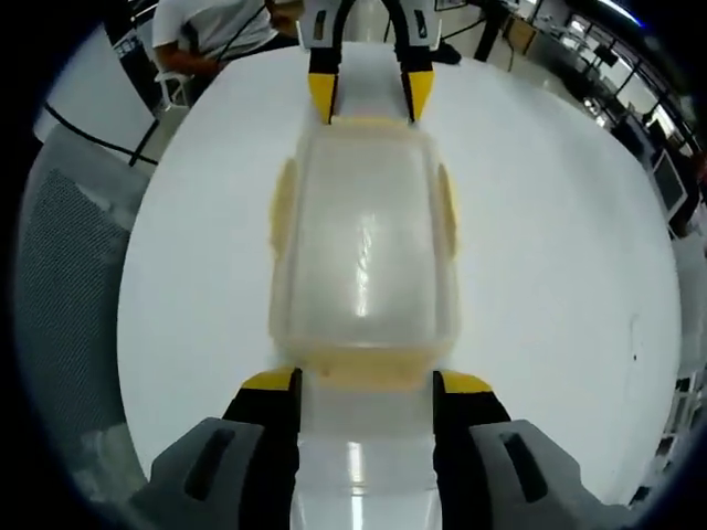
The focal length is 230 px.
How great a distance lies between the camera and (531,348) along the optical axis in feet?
0.42

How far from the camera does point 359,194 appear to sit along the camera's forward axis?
0.15 metres

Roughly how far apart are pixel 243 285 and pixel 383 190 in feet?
0.37

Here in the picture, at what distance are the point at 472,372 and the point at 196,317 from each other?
18.7 centimetres

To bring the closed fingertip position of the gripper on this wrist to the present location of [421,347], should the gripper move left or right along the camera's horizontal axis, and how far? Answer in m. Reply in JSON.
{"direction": "right", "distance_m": 0.023}

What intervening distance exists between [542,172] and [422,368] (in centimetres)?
22.4

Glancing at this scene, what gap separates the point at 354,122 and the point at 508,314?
195 millimetres

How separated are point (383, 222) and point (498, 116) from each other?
0.686ft

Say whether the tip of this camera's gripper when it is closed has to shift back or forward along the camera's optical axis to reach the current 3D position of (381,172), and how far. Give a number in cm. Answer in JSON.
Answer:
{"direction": "forward", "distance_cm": 3.3}

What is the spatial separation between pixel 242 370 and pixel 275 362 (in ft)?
0.08

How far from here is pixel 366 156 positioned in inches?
6.48

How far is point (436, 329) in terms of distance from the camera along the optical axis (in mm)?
132

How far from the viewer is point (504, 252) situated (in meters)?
0.15

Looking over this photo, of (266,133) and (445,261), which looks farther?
(266,133)

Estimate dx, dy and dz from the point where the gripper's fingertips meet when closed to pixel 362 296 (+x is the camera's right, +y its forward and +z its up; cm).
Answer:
(-1.1, 0.9, 3.9)

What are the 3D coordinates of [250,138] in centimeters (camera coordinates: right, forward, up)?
(-10.3, 17.2, 11.8)

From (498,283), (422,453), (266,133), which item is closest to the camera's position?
(422,453)

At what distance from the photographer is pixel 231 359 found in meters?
0.12

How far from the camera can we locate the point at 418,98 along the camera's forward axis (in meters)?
0.14

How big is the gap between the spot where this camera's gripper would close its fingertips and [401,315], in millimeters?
31

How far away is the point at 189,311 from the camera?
131 millimetres

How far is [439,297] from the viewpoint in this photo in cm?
13.7

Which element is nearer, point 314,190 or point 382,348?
point 382,348

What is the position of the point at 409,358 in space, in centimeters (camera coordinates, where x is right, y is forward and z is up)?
(2.7, 12.7, -5.2)

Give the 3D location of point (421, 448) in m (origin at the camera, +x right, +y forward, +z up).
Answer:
(0.037, 0.111, -0.114)

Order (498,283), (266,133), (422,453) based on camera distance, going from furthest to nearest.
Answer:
(266,133) → (498,283) → (422,453)
